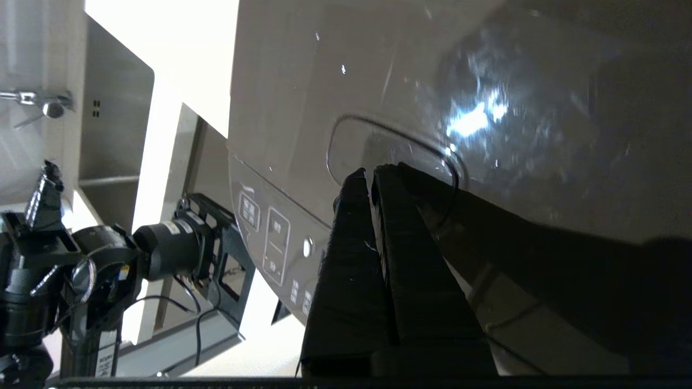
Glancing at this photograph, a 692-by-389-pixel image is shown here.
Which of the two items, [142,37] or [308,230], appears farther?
[142,37]

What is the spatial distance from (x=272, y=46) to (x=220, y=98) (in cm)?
39.2

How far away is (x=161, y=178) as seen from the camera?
0.69 m

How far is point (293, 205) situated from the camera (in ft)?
0.63

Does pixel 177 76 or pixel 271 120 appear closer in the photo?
pixel 271 120

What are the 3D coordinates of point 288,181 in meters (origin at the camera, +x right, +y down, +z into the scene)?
(-0.032, -0.009, 0.193)

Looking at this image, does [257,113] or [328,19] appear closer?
[328,19]

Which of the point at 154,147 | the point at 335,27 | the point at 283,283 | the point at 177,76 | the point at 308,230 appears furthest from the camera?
the point at 154,147

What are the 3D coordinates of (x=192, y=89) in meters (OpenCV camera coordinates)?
(-0.259, -0.182, 0.580)

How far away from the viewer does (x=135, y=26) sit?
677mm

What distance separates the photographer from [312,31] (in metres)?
0.16

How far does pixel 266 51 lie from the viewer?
18.8 centimetres

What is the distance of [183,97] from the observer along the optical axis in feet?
1.97

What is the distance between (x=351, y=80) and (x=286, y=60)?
0.150 ft

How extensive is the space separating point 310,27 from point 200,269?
0.55 meters

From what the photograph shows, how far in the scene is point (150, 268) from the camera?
563mm

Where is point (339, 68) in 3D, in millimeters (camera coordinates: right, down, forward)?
(-3, -58, 157)

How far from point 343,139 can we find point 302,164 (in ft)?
0.11

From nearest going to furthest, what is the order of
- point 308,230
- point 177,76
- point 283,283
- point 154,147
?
point 308,230 → point 283,283 → point 177,76 → point 154,147

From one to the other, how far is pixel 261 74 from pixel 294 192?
0.07 m

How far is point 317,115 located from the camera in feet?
0.56

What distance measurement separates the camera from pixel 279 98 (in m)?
0.19

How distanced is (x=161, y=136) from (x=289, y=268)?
1.952 feet
